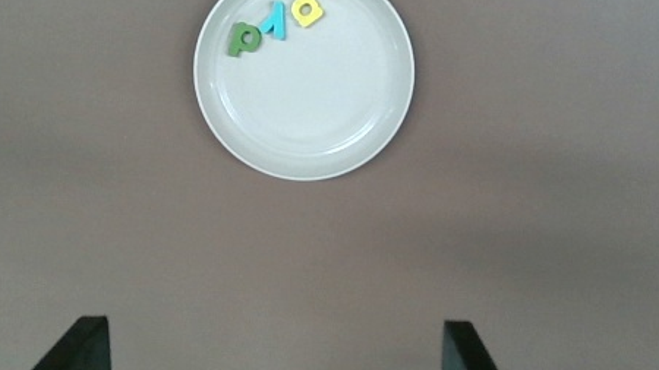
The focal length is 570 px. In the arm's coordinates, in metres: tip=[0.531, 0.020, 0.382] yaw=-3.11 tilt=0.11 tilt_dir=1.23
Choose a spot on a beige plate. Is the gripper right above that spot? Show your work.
Beige plate: at (317, 117)
Where the gripper would land: (319, 101)
Gap right in the picture ≈ -0.003 m
Gap up in the picture ≈ -0.016 m
Picture right, in the arm's axes = (cos(yaw), sin(yaw)) = (cos(-3.11), sin(-3.11)) = (-1.000, -0.032)
Picture up, in the arm's axes = (-sin(yaw), cos(yaw)) = (0.032, -1.000)
Move = gap right · picture right + gap up · picture up = -0.003 · (-1.000, -0.032) + (-0.016) · (0.032, -1.000) = (0.002, 0.016) m
New position = tip + move = (0.531, 0.020) + (0.002, 0.016) = (0.533, 0.036) m
Distance to move = √(0.002² + 0.016²) = 0.016 m
Lined up (within 0.02 m)? 0.016 < 0.02, so yes
